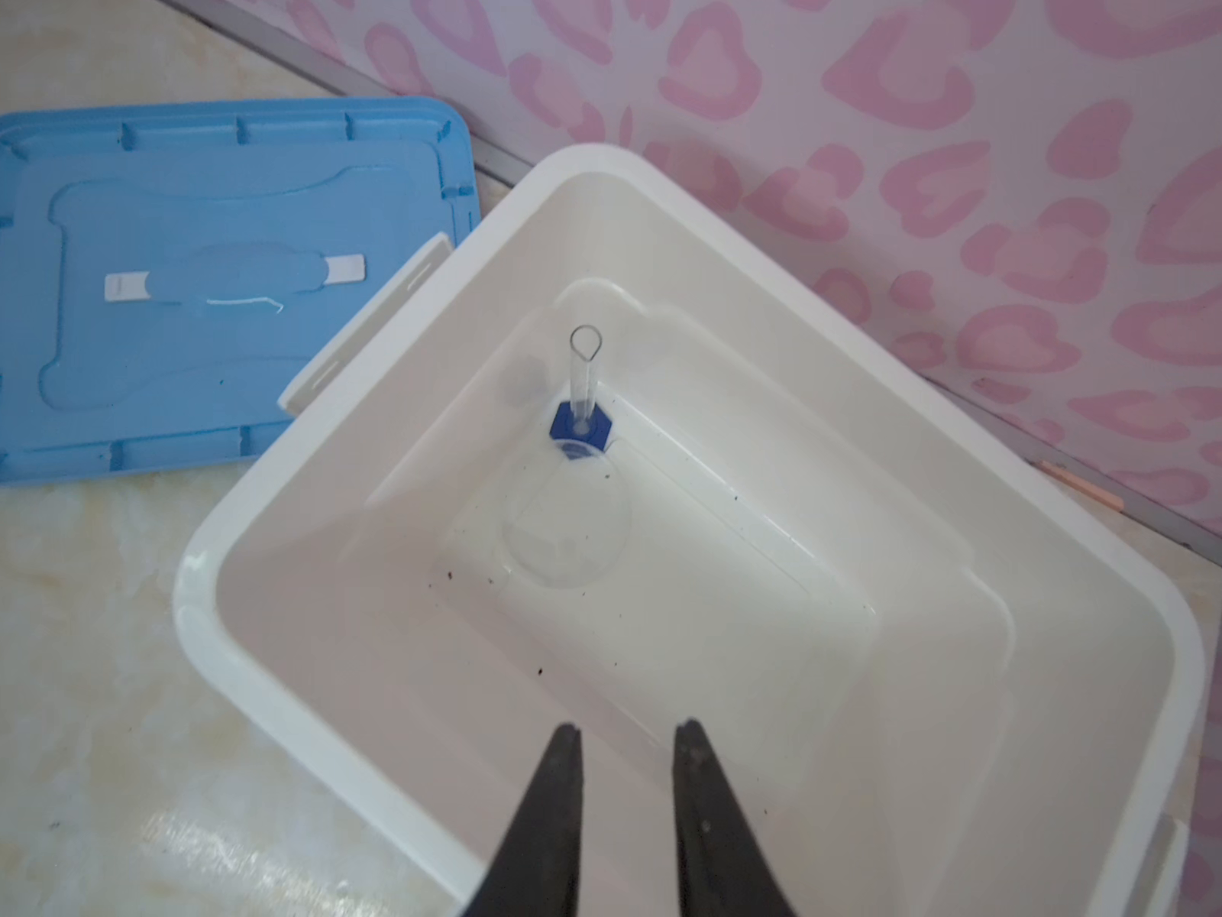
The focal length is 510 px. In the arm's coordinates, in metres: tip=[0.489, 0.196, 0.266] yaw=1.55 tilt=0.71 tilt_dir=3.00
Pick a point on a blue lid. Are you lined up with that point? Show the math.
Blue lid: at (167, 246)
Going straight down, the gripper lands at: (579, 636)
Error right in the picture ≈ -0.287 m
Error up in the picture ≈ 0.245 m
Picture right, in the arm's axes = (cos(yaw), sin(yaw)) = (cos(1.55), sin(1.55)) = (0.021, 1.000)
Picture up, in the arm's axes = (-sin(yaw), cos(yaw)) = (-1.000, 0.021)
Move = error right × picture right + error up × picture up = -0.287 × (0.021, 1.000) + 0.245 × (-1.000, 0.021) = (-0.251, -0.282) m
Target = tip + move = (0.489, 0.196) + (-0.251, -0.282) = (0.238, -0.086) m
Length of the move = √((-0.251)² + (-0.282)²) = 0.378 m
Lined up (within 0.02 m)? 0.378 ≥ 0.02, so no
